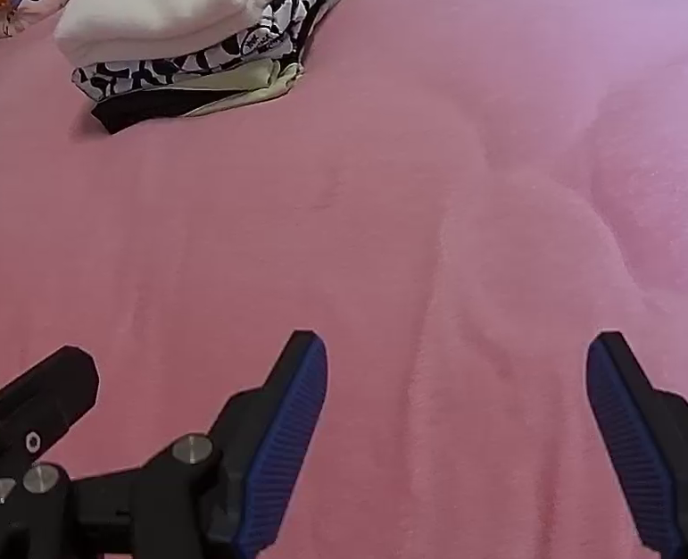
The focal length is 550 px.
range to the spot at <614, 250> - 363 mm.
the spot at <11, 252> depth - 559 mm.
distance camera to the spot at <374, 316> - 402 mm.
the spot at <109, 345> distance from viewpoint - 455 mm.
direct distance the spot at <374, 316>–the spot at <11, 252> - 447 mm.
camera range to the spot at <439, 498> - 325 mm.
